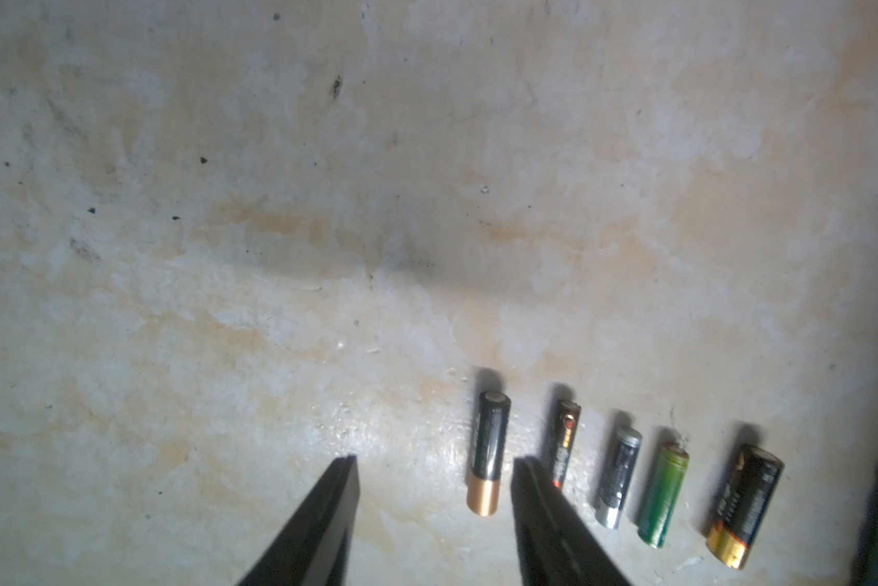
Longest side of the dark battery at x=754, y=477 — how long?
[1] 3.0 centimeters
[2] 5.0 centimeters
[2] 5.0 centimeters

